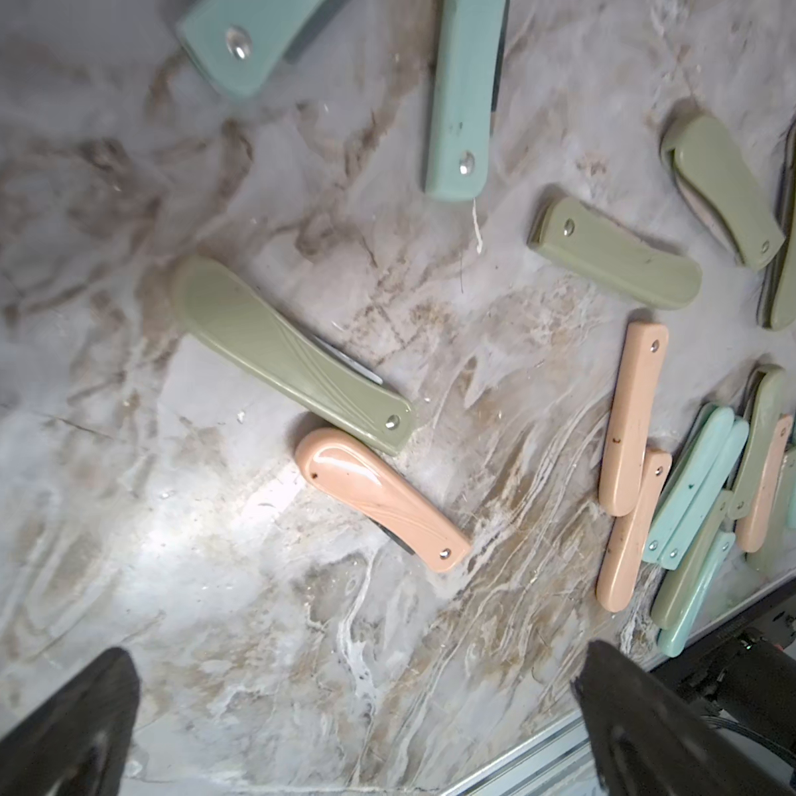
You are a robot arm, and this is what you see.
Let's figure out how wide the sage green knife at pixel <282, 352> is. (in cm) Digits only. 2.0
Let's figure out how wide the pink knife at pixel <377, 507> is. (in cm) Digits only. 2.0
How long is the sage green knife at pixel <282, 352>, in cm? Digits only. 9.8
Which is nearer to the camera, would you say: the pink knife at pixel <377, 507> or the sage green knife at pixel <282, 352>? sage green knife
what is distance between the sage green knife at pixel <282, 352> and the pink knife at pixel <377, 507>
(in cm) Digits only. 7.2
